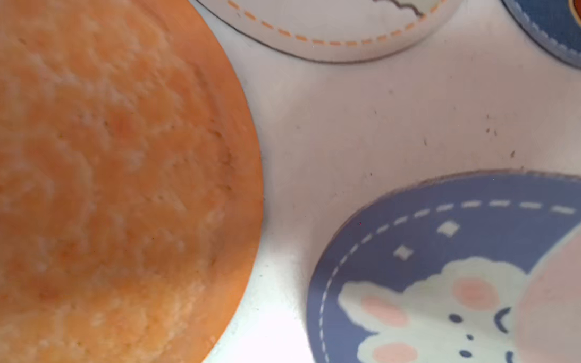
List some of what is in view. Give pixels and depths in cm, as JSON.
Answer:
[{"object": "orange coaster", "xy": [26, 172], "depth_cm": 16.1}]

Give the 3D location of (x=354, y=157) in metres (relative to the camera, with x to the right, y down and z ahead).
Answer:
(0.033, -0.011, 0.177)

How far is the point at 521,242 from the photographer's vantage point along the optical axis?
98 mm

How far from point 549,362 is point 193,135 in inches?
6.57

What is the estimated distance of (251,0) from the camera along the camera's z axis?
17.1cm

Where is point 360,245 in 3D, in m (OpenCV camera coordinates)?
(0.027, 0.023, 0.130)

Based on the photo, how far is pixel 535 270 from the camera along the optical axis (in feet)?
0.33

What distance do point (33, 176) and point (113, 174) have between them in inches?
1.13

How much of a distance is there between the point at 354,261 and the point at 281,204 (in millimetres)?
52

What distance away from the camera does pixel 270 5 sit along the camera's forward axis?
0.17 m

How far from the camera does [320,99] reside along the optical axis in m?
0.17

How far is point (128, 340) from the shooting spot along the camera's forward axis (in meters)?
0.17

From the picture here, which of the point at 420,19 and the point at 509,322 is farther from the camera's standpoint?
the point at 420,19

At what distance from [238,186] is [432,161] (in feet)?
0.33

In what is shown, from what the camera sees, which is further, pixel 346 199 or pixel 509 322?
pixel 346 199

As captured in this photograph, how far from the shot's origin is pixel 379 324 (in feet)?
0.47

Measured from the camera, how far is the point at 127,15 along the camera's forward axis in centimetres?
16.3
